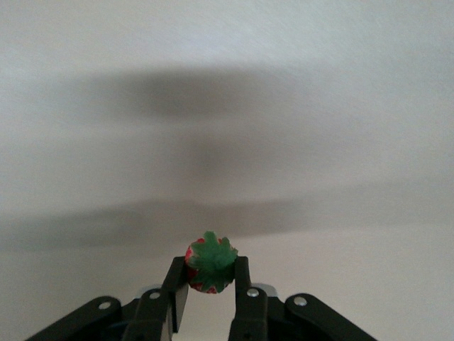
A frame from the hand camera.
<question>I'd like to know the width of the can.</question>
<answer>There isn't a can in this view.</answer>
